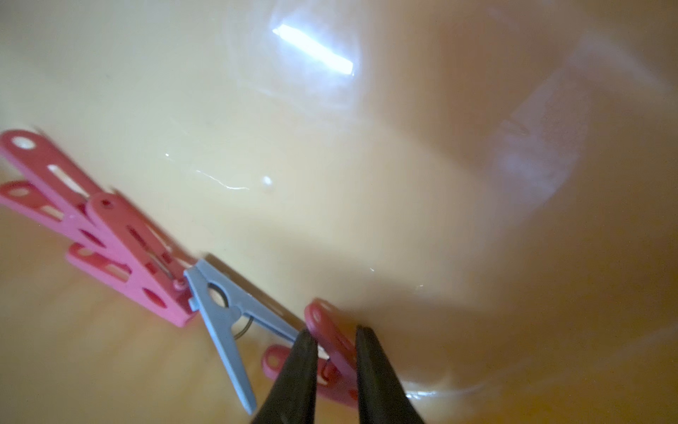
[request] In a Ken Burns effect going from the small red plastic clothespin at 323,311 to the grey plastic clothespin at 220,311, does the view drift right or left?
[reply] left
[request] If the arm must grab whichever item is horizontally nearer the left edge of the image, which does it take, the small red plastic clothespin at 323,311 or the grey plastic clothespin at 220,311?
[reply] the grey plastic clothespin
